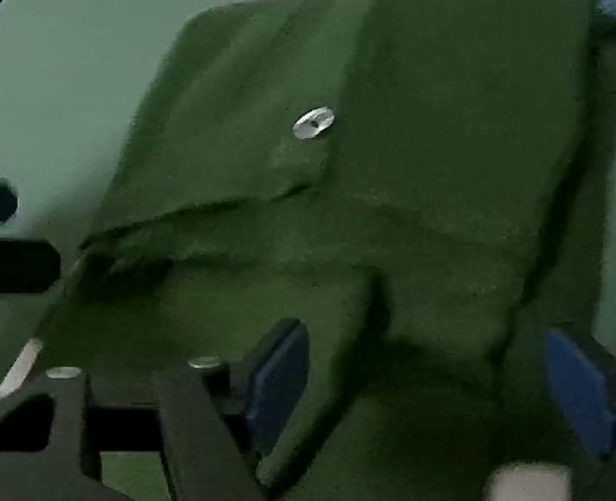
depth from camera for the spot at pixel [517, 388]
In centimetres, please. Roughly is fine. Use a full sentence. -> The estimated depth of the spot at pixel [517, 388] from the camera is 18 centimetres.
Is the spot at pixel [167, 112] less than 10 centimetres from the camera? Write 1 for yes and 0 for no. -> 0
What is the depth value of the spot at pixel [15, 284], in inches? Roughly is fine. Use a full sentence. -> Measured from the camera, the spot at pixel [15, 284] is 8 inches away.
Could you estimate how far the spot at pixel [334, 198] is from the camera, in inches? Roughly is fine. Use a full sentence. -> The spot at pixel [334, 198] appears at a camera distance of 8 inches.
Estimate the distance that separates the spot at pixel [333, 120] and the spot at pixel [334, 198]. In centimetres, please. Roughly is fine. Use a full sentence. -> From the spot at pixel [333, 120] to the spot at pixel [334, 198] it is 3 centimetres.
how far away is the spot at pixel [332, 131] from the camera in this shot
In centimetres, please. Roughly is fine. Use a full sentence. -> The spot at pixel [332, 131] sits 22 centimetres from the camera.
